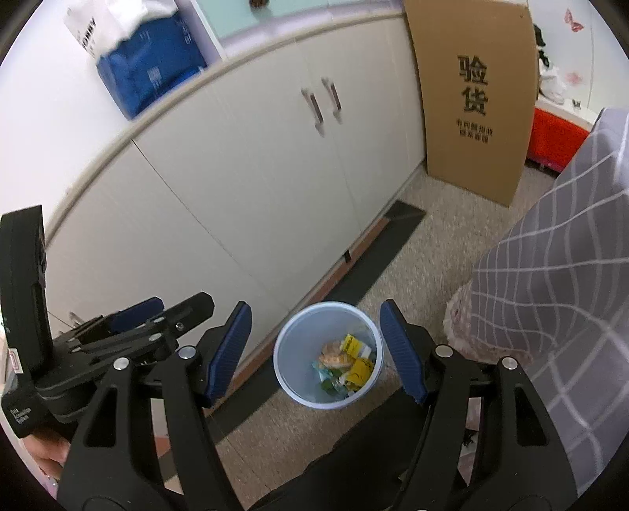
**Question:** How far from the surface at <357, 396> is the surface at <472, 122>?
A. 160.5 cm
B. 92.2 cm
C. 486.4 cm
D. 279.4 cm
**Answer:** B

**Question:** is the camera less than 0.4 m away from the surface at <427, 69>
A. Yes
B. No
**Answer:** B

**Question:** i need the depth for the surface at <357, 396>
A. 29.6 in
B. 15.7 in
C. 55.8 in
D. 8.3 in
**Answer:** B

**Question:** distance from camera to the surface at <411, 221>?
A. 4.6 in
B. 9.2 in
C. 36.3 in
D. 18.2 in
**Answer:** C

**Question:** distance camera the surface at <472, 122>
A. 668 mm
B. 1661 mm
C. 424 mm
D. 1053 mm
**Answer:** A

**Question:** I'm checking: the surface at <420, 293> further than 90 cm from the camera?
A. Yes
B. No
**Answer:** B

